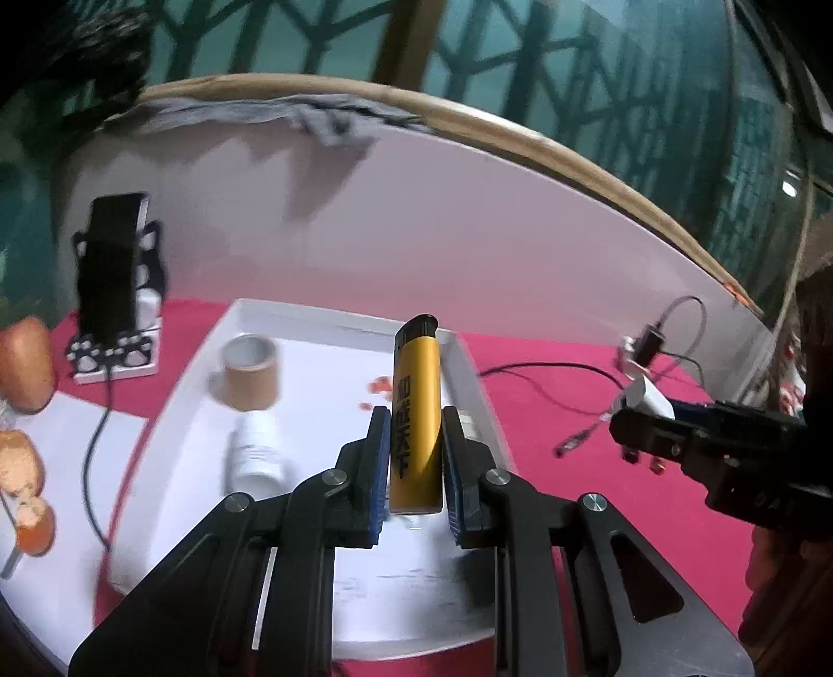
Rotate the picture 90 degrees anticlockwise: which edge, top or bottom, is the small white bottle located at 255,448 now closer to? Bottom.
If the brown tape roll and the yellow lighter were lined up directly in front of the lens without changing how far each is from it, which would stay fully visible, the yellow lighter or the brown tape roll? The yellow lighter.
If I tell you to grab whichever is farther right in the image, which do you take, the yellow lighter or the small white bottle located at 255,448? The yellow lighter.
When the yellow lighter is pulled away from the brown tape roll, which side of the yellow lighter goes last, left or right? Left.
